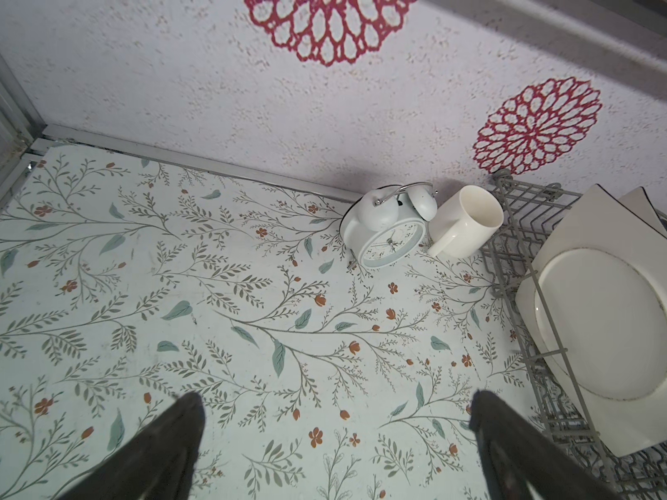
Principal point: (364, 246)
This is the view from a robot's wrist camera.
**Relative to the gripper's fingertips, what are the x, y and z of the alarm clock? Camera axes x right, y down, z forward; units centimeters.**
(4.0, -7.5, 21.4)

